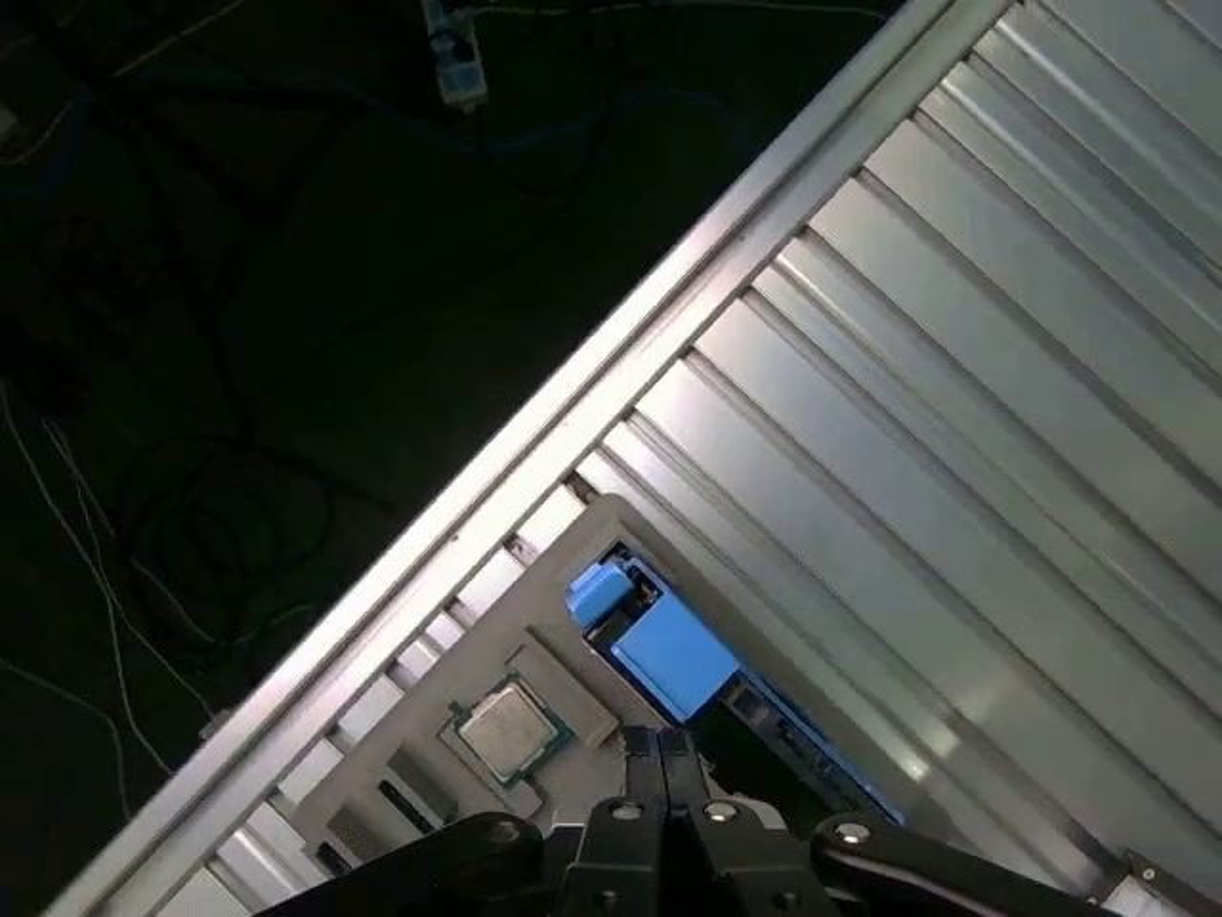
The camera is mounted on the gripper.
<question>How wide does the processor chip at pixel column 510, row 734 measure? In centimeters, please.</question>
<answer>3.4 centimeters</answer>
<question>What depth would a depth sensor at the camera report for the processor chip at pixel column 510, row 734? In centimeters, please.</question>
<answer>32.3 centimeters</answer>
